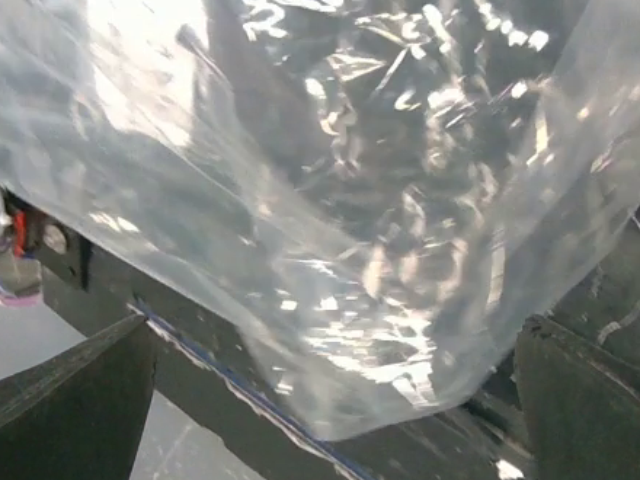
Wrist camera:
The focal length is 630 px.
(1) So how far away from us is the surface at (458,38) in this picture (cm)? Round it.
Solution: 21
(2) How far away from the viewer does the surface at (181,344) sit (cm)? Round it.
Solution: 39
(3) From where this photo was taken, how far away is the surface at (58,371) (cm)? Round it.
Solution: 11
(4) Find the distance between the surface at (434,178) and the camera. (in cm) Round it.
Solution: 23
(5) Need to know if the surface at (543,6) is further from the camera than the surface at (490,438).
Solution: Nope.
(6) How far into the scene is the surface at (540,105), counting from the camera (cm)? Round it.
Solution: 20
